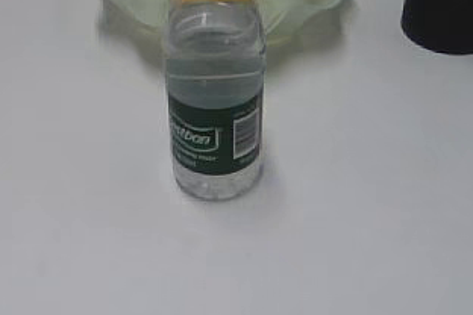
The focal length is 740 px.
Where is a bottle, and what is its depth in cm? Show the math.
Position in the image: (214, 47)
Endpoints: (164, 54), (264, 54)
Apparent size = 264 - 164 = 100 px
Actual size ~ 5.5 cm
Distance = focal length * actual size / apparent size = 740 * 5.5 / 100 = 40.7 cm
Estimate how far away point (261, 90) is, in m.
0.434
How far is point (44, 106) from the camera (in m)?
0.544
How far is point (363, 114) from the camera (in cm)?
53.2
